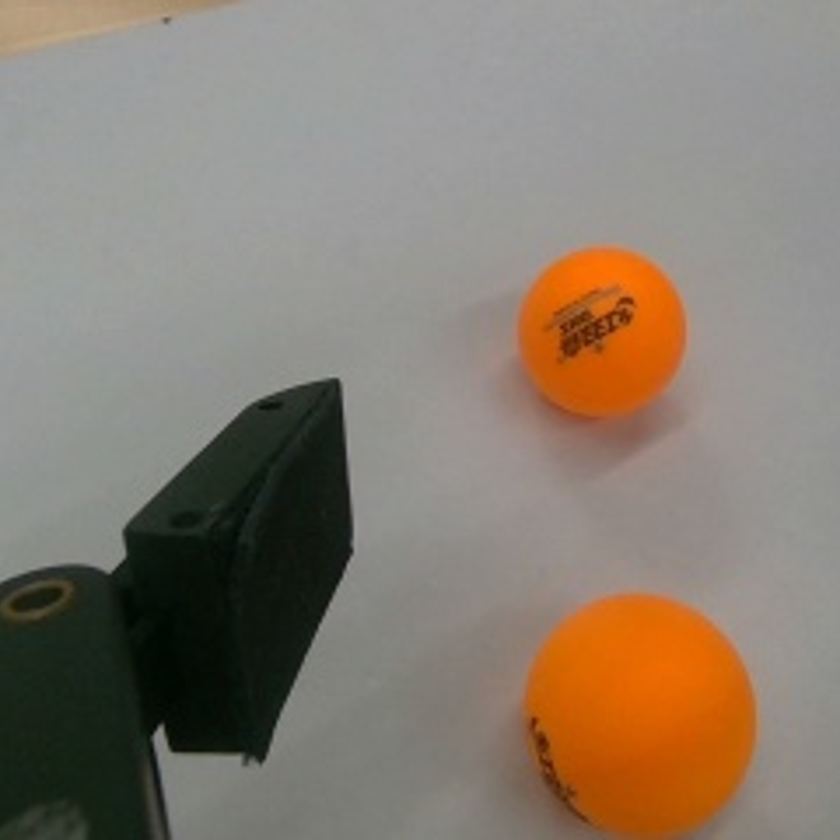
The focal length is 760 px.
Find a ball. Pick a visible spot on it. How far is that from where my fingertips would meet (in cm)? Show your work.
Where the fingertips would meet: pixel (603, 433), depth ≈ 11.2 cm
Ball: pixel (642, 705), depth ≈ 12.0 cm
Forward = object depth − fingertip depth = 12.0 − 11.2 = 0.8 cm
Right of the fingertips ≈ 0.7 cm
Down from the fingertips ≈ 4.3 cm
Distance = √(forward² + right² + down²) = √(0.8² + 0.7² + 4.3²) = 4.4 cm
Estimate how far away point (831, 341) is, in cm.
22.2
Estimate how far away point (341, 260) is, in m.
0.212
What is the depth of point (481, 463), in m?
0.181
